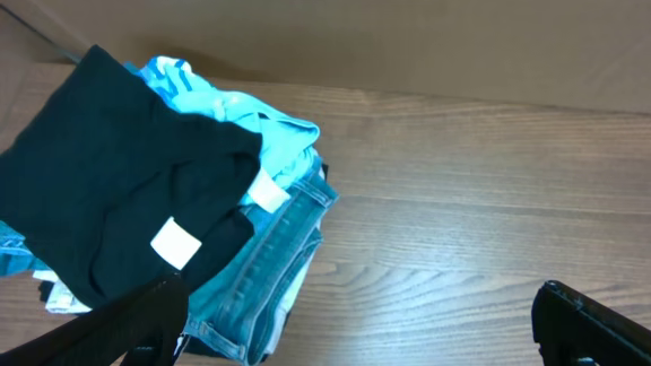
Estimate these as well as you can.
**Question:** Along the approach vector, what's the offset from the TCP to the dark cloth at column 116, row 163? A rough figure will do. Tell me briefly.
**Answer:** About 0.21m, forward only.

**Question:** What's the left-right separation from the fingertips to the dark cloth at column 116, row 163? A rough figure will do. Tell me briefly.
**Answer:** It comes to 0.21m left.

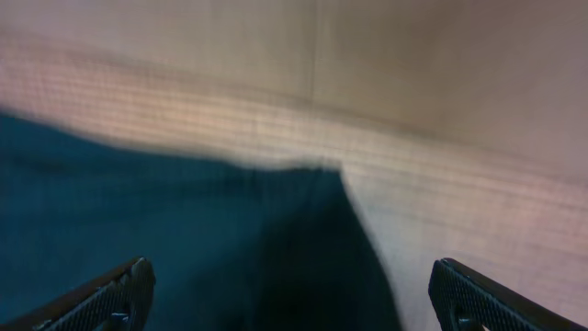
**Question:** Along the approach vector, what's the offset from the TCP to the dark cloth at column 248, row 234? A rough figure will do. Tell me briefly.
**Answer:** About 0.08m, forward only.

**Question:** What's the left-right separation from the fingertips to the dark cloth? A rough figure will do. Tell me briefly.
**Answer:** It comes to 0.03m left.

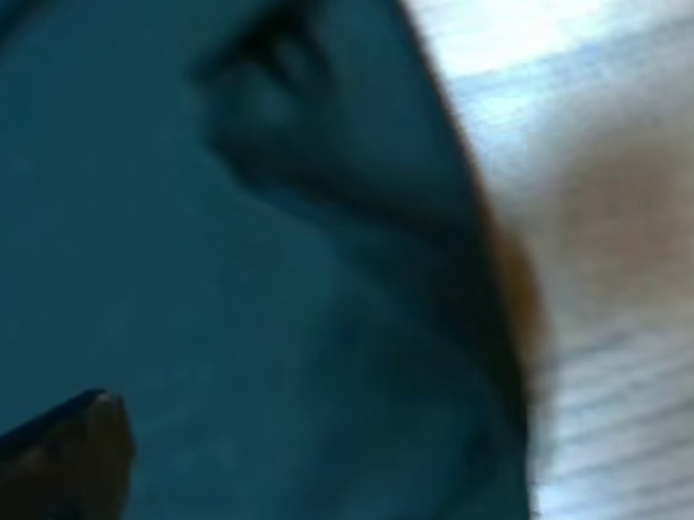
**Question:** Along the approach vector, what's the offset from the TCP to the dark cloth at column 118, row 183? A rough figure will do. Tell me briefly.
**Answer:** About 0.15m, forward only.

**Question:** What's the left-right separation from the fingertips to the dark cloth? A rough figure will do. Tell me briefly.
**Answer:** It comes to 0.12m left.

